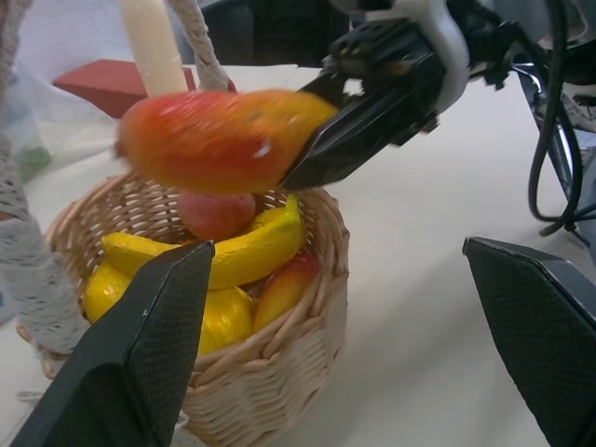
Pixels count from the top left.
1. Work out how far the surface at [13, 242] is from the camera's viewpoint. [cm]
approx. 10.3 centimetres
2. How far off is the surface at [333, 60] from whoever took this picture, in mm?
approx. 188 millimetres
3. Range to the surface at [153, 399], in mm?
approx. 62 millimetres
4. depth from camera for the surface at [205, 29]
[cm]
approx. 18.7 centimetres
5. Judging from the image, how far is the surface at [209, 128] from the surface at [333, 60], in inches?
approx. 3.3 inches
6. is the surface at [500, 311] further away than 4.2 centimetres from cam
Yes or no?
yes
